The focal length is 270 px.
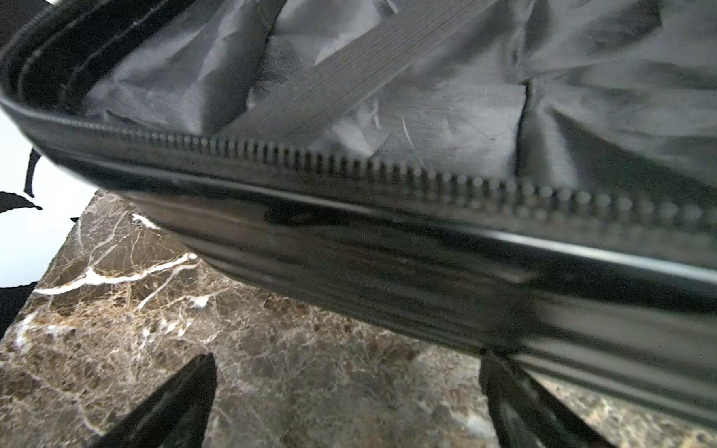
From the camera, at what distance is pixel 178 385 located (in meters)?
0.076

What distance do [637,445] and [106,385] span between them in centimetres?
23.9

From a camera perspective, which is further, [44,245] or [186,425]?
[44,245]

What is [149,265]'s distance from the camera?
17.3cm

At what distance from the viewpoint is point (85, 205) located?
0.208 m

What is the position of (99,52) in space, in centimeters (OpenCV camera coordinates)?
(-8.4, -5.2, 8.2)

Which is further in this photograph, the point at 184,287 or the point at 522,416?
the point at 184,287

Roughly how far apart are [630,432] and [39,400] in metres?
0.275

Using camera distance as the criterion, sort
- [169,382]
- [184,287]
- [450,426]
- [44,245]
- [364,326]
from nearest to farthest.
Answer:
[169,382], [450,426], [364,326], [184,287], [44,245]

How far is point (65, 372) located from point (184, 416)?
13.0 cm

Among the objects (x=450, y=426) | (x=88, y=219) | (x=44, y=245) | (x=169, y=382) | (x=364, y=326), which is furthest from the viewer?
(x=44, y=245)

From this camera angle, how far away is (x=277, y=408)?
0.128 m

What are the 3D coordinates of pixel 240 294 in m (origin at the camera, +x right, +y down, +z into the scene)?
(-0.069, 0.038, 0.157)

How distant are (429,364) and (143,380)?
144 mm

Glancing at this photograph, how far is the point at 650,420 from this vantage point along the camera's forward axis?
11.6 centimetres

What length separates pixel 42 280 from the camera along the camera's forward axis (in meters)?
0.176

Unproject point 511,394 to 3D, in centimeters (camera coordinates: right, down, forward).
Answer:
(4.4, 4.6, 8.3)

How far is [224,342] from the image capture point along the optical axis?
14.5 cm

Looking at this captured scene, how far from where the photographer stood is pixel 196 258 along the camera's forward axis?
17.2 centimetres

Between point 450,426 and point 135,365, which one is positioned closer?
point 450,426

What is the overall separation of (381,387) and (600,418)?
8.7 centimetres

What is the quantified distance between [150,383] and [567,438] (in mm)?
172

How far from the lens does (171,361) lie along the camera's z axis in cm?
14.2
